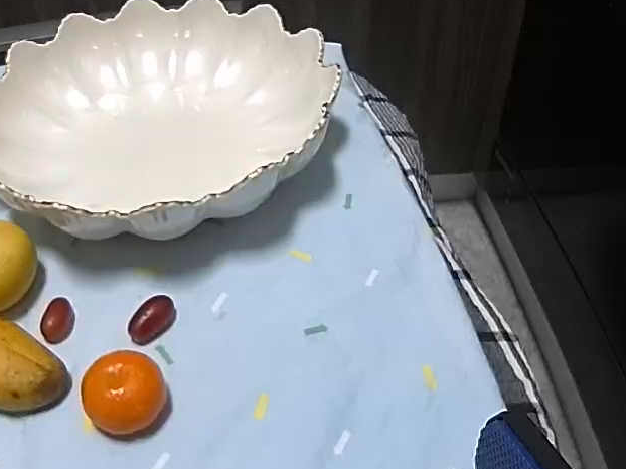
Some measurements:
Operator: To push the tangerine at (121, 388) aside, should the gripper travel along the right or left part of the frame?
Robot: left
Operator: Say someone nudges the white scalloped bowl at (154, 121) straight toward the middle of the picture. Would it slide right or left?
Robot: right
Operator: Suppose the picture is shown in a mirror. Does the white scalloped bowl at (154, 121) then appear on the right?
Robot: yes
Operator: Does the right half of the photo contain less or more of the tangerine at (121, 388) than the left half?
Robot: less
